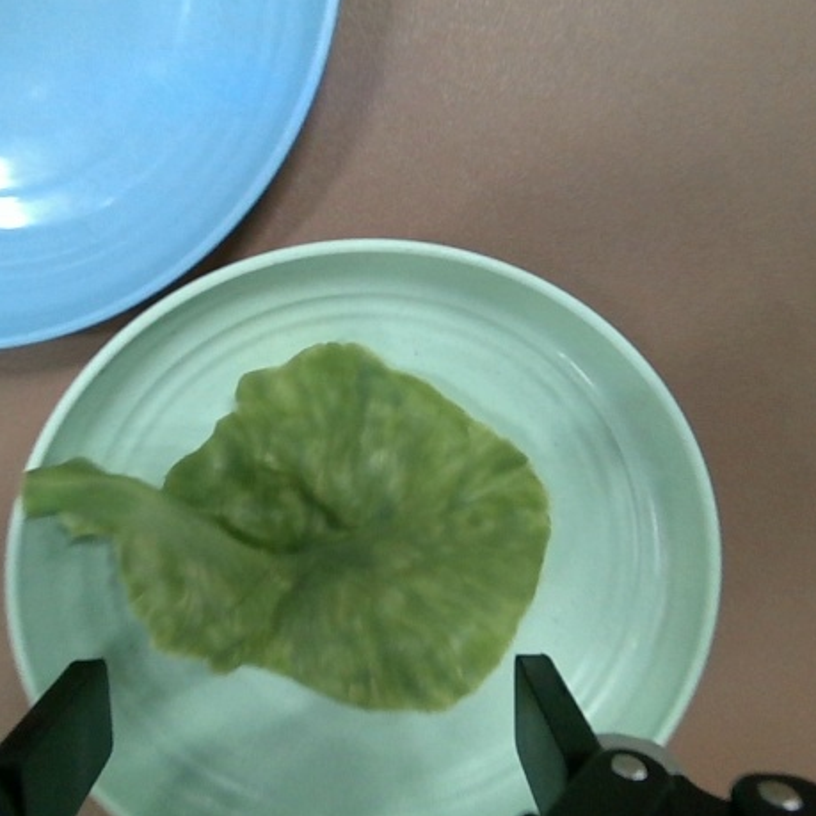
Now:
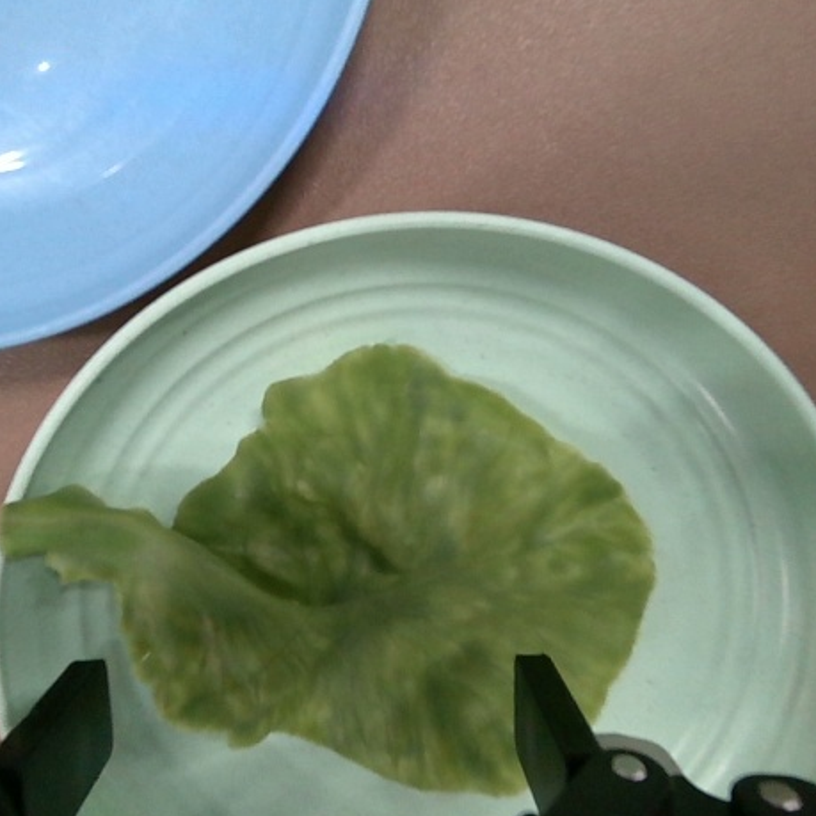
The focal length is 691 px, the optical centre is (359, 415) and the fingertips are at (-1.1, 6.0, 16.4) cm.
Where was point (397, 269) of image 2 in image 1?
[345, 282]
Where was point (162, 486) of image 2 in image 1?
[152, 458]
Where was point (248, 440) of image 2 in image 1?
[223, 420]
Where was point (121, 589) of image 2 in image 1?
[120, 541]
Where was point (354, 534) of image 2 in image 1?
[311, 497]
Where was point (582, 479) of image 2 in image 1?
[495, 451]
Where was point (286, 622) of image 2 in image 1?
[256, 568]
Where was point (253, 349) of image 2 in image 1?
[228, 346]
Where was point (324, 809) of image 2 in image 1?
[287, 731]
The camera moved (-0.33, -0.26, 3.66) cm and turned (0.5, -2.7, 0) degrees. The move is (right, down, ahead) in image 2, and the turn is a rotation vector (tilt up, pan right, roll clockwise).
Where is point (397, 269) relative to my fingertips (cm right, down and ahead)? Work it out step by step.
In image 1: (345, 282)
Lens distortion: small
With the camera's turn undone = (345, 282) rotated by (-0.5, 2.7, 0) degrees = (378, 288)
Parallax in x = 378 − 397 = -19 px
Pixels from centre = 378 − 359 = 19 px
Depth = (focal length × move right − pixels from centre × move ahead) ÷ parallax = (691 × (-0.33) − 19 × 3.66) ÷ (-19) = (-228.03 − 69.54) ÷ (-19) = -297.57 ÷ (-19) = 15.7 cm
Right of the camera = (x − centre x) × depth ÷ focal length = (397 − 359) × 15.7 ÷ 691 = 0.9 cm
Down from the camera = (y − centre y) × depth ÷ focal length = (269 − 415) × 15.7 ÷ 691 = -3.3 cm
From the fingertips = (right, down, depth) − fingertips = (0.9, -3.3, 15.7) − (-1.1, 6.0, 16.4) = (2.0, -9.3, -0.7) cm
Would the fingertips close on that exact spot? no
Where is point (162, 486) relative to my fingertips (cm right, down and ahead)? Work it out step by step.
In image 1: (152, 458)
Lens distortion: small
With the camera's turn undone = (152, 458) rotated by (-0.5, 2.7, 0) degrees = (187, 463)
Parallax in x = 187 − 162 = 25 px
Pixels from centre = 187 − 359 = -172 px
Depth = (focal length × move right − pixels from centre × move ahead) ÷ parallax = (691 × (-0.33) − (-172) × 3.66) ÷ 25 = (-228.03 − (-629.52)) ÷ 25 = 401.49 ÷ 25 = 16.1 cm
Right of the camera = (x − centre x) × depth ÷ focal length = (162 − 359) × 16.1 ÷ 691 = -4.6 cm
Down from the camera = (y − centre y) × depth ÷ focal length = (486 − 415) × 16.1 ÷ 691 = 1.7 cm
From the fingertips = (right, down, depth) − fingertips = (-4.6, 1.7, 16.1) − (-1.1, 6.0, 16.4) = (-3.5, -4.3, -0.3) cm
Would the fingertips close on that exact spot? no
